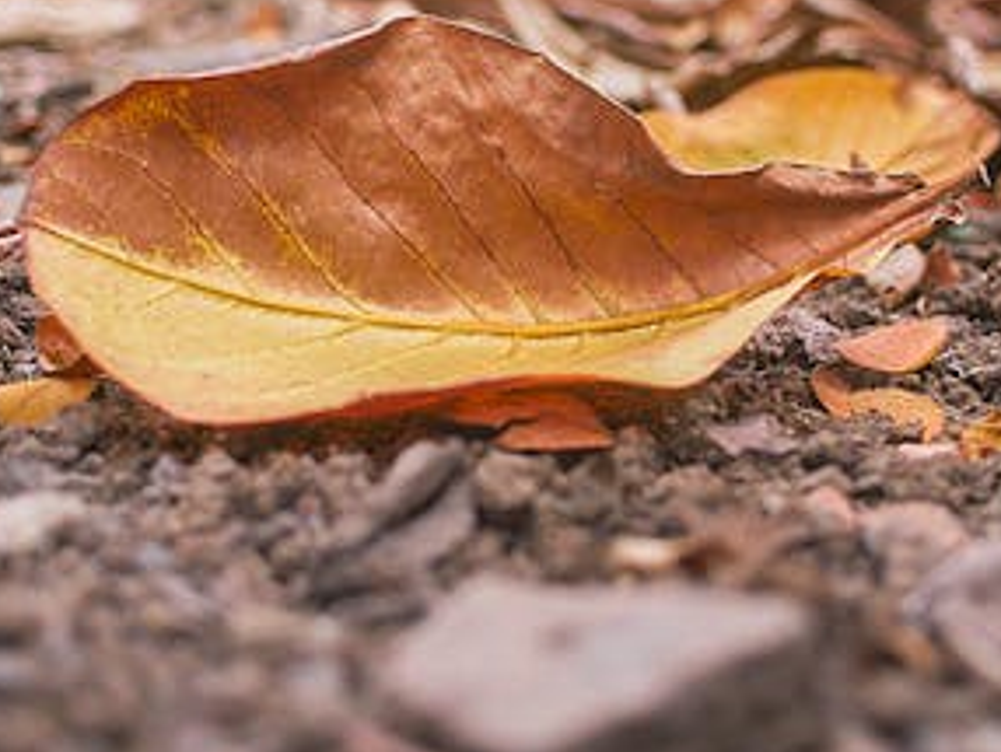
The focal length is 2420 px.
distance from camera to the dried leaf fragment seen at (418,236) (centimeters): 39.4
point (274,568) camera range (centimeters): 34.1
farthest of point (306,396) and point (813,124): point (813,124)
